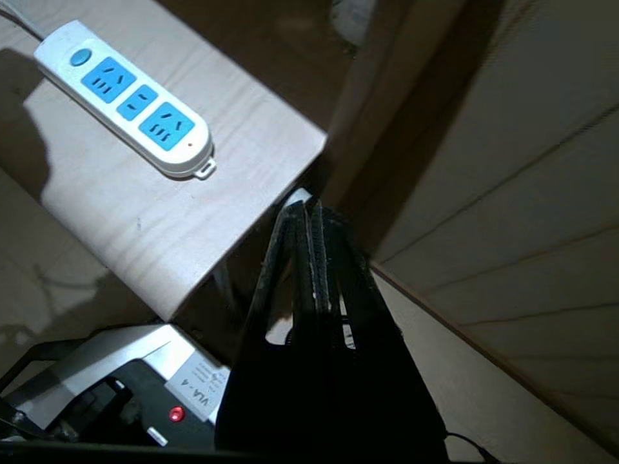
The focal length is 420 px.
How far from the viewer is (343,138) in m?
0.431

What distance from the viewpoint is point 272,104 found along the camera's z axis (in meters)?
0.416

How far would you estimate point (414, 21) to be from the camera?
0.304 m

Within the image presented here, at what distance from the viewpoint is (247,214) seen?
1.234 ft

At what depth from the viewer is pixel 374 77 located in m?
0.343
